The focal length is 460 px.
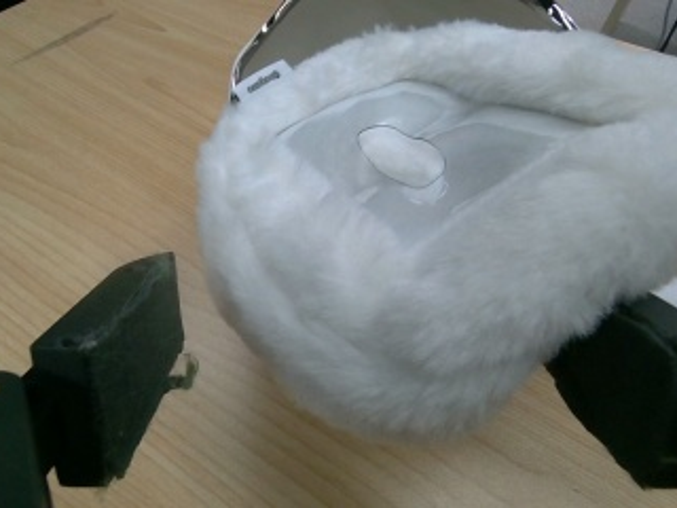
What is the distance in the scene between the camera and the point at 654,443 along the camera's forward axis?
70mm

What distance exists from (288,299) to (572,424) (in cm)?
14.5

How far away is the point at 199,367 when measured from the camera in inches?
7.61

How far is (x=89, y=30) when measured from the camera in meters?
0.343

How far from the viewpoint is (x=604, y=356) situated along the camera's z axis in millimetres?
79

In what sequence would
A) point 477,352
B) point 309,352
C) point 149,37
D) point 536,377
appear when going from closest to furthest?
1. point 477,352
2. point 309,352
3. point 536,377
4. point 149,37

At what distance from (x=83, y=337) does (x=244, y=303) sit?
0.049 meters

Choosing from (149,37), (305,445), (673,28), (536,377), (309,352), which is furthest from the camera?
(673,28)

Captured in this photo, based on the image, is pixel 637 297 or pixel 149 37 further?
pixel 149 37

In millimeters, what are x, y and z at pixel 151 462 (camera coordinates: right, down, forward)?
(-71, 79, 170)

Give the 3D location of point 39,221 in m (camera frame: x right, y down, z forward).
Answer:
(-0.158, -0.017, 0.234)

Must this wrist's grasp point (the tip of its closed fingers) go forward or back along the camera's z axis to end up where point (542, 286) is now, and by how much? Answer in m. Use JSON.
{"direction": "back", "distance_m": 0.039}

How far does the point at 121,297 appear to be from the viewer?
0.248 ft

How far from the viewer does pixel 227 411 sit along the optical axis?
0.183 m

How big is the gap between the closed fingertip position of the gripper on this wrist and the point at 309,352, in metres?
0.021

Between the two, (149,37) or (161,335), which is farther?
(149,37)

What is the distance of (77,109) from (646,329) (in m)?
0.324

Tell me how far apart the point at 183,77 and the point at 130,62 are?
0.045 meters

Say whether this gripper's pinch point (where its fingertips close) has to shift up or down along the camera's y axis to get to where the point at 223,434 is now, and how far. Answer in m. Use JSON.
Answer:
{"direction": "down", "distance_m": 0.064}

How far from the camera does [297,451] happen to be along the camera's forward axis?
176 millimetres

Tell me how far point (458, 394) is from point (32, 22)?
42.6 cm

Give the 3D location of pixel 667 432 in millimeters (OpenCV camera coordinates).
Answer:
(47, 26, 68)

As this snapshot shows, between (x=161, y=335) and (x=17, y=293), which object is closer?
(x=161, y=335)

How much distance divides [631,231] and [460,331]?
31 millimetres

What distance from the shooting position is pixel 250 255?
0.112 metres

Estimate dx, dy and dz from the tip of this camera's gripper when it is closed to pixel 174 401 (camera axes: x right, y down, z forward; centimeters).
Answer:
(-7.1, 5.4, 7.2)

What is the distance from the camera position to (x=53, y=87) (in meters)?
0.300
